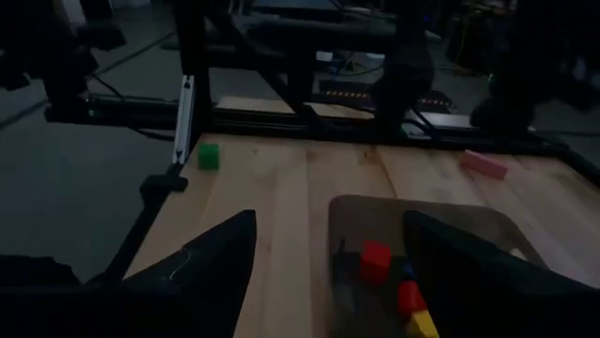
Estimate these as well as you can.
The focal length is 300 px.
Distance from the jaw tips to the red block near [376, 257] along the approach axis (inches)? Approximately 6.6 in
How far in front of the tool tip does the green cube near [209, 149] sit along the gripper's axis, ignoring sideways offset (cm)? Approximately 35.9 cm
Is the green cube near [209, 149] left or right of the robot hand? Left
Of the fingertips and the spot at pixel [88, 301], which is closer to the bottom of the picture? The spot at pixel [88, 301]
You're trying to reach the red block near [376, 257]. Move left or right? Right
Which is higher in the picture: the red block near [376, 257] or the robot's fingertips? The robot's fingertips
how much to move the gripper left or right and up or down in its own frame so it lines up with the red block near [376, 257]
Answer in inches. Right: 2.6 in, then down: 5.5 in
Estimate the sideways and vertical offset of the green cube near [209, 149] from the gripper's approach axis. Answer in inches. Left: 6.2 in, then down: 3.2 in
